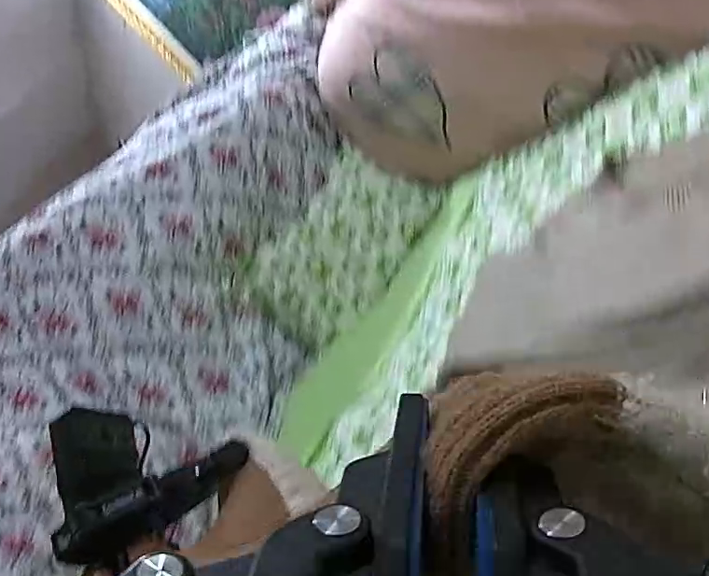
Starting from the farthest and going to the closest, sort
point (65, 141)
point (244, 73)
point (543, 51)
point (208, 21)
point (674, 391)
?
point (65, 141)
point (208, 21)
point (244, 73)
point (543, 51)
point (674, 391)

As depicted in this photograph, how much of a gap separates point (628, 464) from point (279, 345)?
0.937 meters

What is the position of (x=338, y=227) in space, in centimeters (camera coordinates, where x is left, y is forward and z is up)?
(3.0, 103.0, 10.8)

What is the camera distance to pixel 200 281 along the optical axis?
933 millimetres

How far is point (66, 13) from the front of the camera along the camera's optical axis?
2.089 metres

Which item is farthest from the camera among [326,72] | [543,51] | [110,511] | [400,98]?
[326,72]

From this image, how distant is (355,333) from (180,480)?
1.837ft

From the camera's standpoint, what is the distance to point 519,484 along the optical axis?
3.71 inches

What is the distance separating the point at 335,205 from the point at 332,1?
444 millimetres

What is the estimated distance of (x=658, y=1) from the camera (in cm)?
50.5

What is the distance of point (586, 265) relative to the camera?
1.570 feet

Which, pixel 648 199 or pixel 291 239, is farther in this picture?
pixel 291 239

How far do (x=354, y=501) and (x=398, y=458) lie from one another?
1.2 cm

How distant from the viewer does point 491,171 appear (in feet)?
2.823

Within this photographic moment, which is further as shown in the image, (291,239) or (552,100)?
(291,239)

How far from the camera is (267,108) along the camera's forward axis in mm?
1023

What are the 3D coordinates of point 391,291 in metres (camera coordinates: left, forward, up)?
(-0.060, 0.940, -0.006)

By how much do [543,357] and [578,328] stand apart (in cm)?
3.7

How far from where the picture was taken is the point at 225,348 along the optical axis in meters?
0.943

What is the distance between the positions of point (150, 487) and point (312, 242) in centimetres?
69.2

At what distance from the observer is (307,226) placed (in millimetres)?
1035

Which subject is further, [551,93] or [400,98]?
[400,98]

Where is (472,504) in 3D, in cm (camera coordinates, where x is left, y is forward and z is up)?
(-2.0, 9.4, -3.8)
